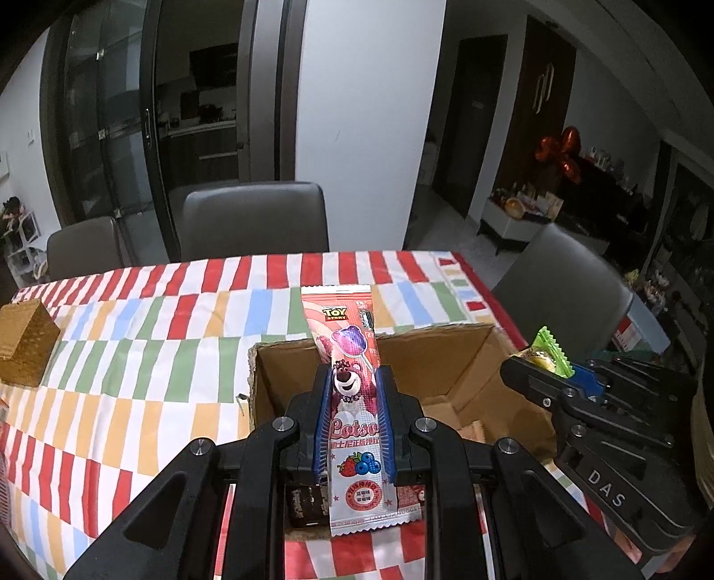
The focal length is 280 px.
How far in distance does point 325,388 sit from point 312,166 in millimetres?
1239

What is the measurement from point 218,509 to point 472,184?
118.64 inches

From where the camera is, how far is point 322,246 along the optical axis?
667 millimetres

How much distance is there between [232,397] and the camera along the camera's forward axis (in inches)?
12.67

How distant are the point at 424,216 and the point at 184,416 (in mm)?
2663

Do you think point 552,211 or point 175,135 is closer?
point 552,211

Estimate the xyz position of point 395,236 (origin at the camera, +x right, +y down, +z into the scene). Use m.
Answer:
(0.231, -0.373, 1.490)

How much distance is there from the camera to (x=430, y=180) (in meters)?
3.279

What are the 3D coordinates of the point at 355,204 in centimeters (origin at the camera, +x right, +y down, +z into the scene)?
(0.8, -49.5, 131.4)

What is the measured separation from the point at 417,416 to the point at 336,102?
123.9 cm

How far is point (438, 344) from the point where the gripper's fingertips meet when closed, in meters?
0.146

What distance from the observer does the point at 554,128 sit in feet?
5.302

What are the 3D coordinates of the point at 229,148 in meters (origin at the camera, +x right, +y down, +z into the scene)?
(-1.425, -1.775, 2.554)

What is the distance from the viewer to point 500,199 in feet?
6.614

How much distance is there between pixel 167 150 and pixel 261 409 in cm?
357.3

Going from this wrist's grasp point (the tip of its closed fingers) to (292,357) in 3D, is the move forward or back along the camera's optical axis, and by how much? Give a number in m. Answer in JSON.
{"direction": "forward", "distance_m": 0.091}

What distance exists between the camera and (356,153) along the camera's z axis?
1126 millimetres

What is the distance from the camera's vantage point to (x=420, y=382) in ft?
0.988

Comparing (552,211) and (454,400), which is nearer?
(454,400)

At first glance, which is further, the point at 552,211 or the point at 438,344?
the point at 552,211

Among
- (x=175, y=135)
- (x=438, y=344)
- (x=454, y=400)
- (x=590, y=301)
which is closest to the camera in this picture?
(x=438, y=344)

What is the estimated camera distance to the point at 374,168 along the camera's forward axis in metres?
1.193

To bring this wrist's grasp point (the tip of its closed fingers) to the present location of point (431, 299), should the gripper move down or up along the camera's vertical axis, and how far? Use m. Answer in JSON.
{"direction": "up", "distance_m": 0.042}

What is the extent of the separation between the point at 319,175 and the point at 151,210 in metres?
1.019

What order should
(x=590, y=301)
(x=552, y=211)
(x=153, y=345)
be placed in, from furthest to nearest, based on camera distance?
1. (x=552, y=211)
2. (x=590, y=301)
3. (x=153, y=345)

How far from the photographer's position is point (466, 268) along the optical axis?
1.968 feet

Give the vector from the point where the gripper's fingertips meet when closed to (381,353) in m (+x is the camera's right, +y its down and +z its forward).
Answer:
(0.025, 0.010, 0.110)
